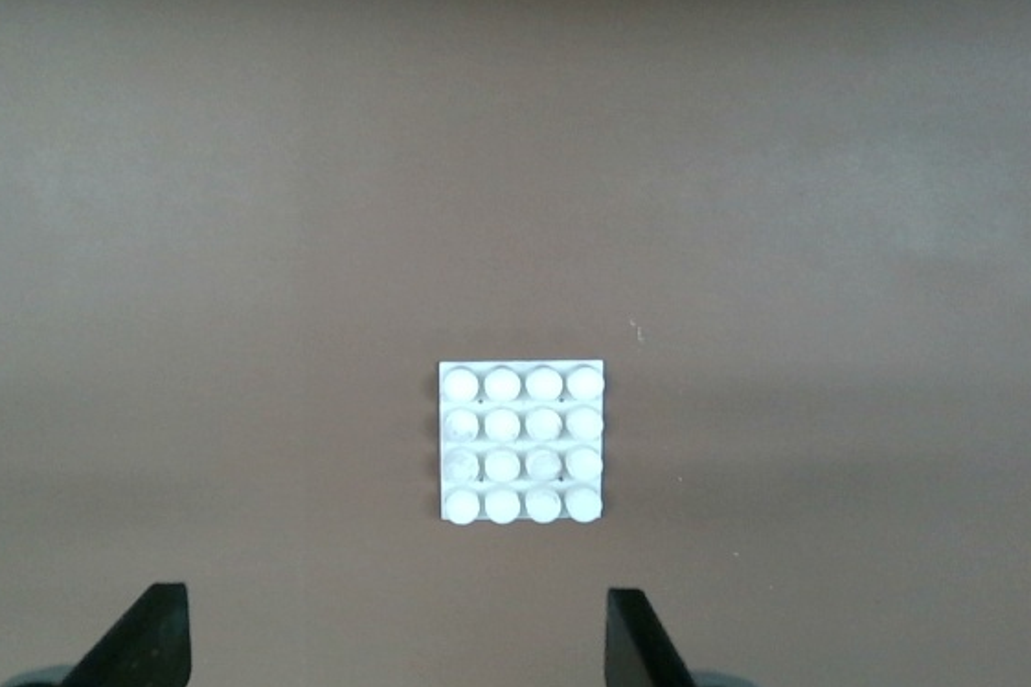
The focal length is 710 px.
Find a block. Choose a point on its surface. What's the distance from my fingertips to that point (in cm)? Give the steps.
Where the fingertips would meet: at (404, 603), depth ≈ 16.4 cm
Block: at (522, 425), depth ≈ 55.6 cm
Forward = object depth - fingertip depth = 55.6 - 16.4 = 39.2 cm
Right of the fingertips ≈ 6.7 cm
Down from the fingertips ≈ 0.3 cm
Distance = √(forward² + right² + down²) = √(39.2² + 6.7² + 0.3²) = 39.8 cm
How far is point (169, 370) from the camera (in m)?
0.56
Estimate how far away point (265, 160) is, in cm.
53.8
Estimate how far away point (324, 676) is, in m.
0.58
